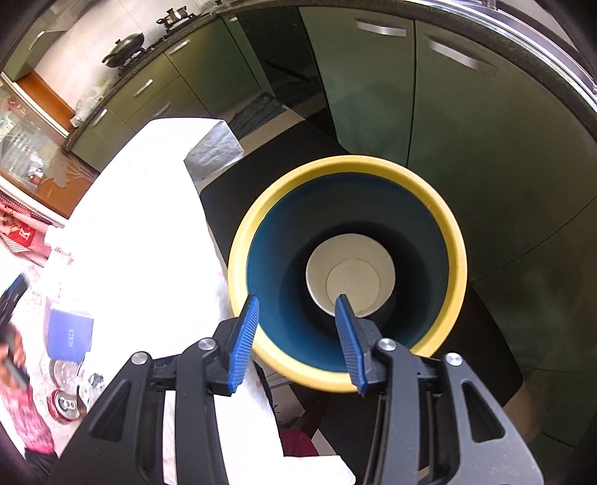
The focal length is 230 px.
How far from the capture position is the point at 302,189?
0.270 m

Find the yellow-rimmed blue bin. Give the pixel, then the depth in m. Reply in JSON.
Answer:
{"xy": [456, 257], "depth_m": 0.171}

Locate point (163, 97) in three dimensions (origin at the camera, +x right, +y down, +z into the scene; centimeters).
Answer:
(-83.5, -92.5, 104.3)

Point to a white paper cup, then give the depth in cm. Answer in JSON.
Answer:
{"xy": [350, 278], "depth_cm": 32.9}

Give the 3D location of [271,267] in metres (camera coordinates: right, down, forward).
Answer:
(-0.031, 0.028, 0.283)

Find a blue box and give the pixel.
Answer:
[69,332]

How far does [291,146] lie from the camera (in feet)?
3.753

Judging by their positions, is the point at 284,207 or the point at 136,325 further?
the point at 284,207

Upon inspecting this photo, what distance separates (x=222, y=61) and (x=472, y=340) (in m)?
1.912

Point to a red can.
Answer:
(65, 405)

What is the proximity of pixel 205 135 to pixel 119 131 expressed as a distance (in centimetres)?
124.4

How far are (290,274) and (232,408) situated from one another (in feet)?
0.652

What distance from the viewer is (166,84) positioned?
3.223ft

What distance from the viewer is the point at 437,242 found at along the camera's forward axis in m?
0.203

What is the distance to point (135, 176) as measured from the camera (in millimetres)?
291

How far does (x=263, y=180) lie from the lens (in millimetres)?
1117

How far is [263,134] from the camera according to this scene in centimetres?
126.1

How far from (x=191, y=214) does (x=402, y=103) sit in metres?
0.521

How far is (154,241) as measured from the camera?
0.734ft

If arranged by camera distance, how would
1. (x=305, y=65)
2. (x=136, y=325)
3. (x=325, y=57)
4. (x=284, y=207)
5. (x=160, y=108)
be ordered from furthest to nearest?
(x=160, y=108) → (x=305, y=65) → (x=325, y=57) → (x=284, y=207) → (x=136, y=325)

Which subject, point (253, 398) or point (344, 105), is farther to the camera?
point (344, 105)
